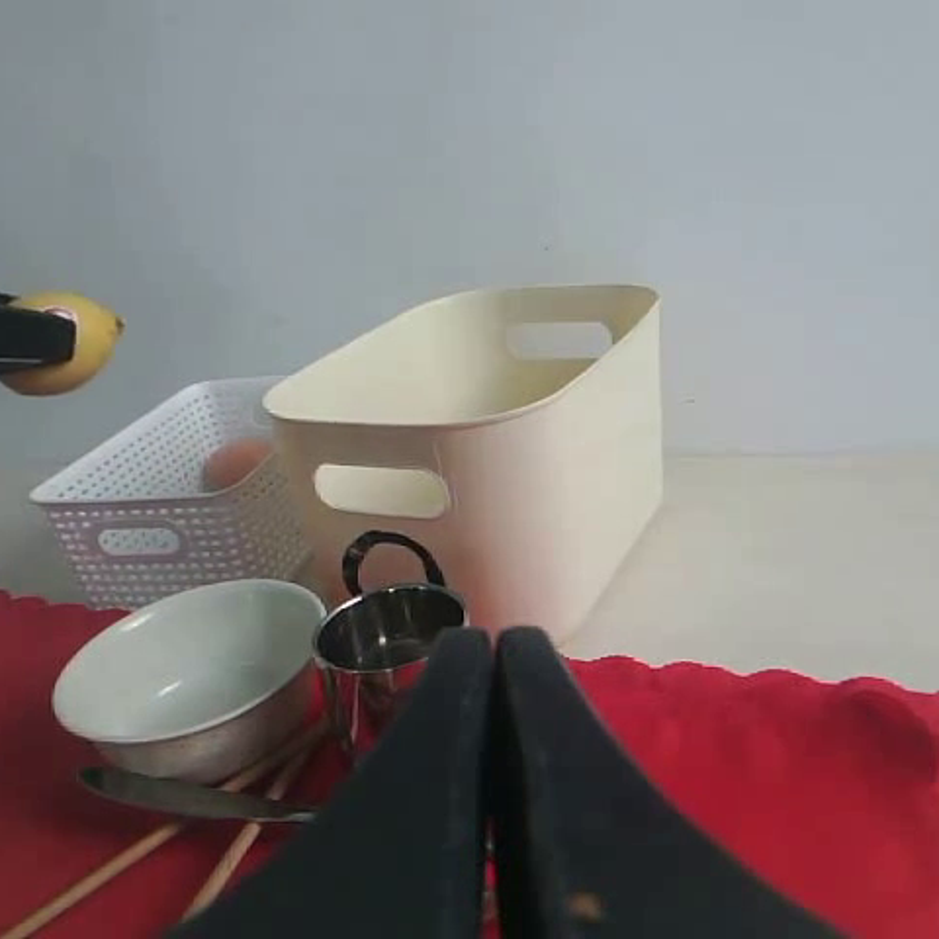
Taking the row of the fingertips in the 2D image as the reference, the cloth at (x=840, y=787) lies below it.
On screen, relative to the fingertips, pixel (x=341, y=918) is lower.
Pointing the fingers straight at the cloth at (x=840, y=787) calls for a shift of 12.6 cm to the right and 16.8 cm down.
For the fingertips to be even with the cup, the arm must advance 23.2 cm.
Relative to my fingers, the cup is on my left.
